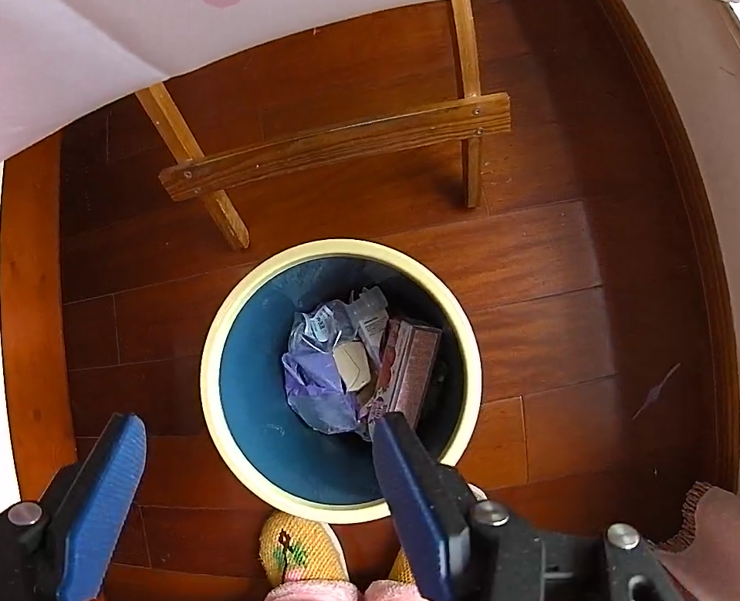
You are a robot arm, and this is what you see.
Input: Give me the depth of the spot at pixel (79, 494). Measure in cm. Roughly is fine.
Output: 7
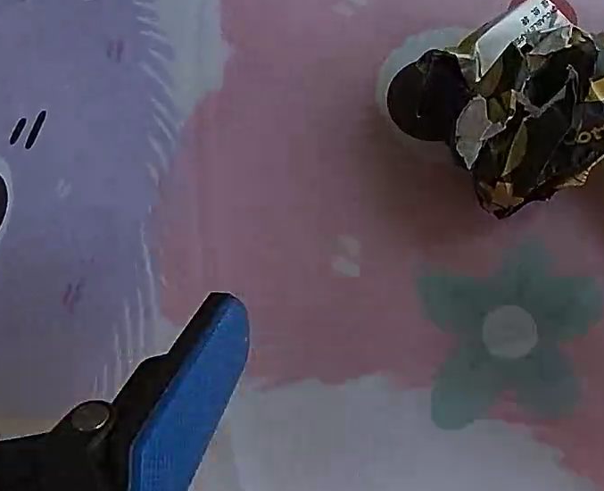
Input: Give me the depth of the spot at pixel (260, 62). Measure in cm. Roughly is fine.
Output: 27
